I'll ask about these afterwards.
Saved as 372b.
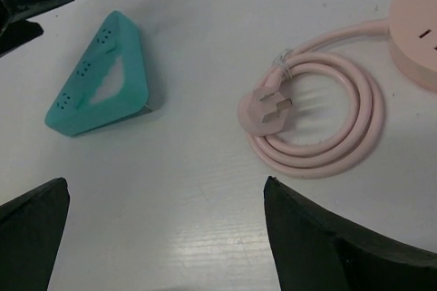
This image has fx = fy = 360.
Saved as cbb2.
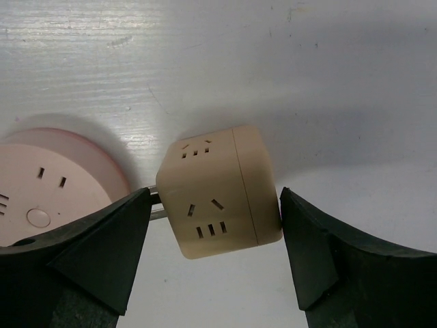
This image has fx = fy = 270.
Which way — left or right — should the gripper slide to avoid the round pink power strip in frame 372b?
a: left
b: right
a
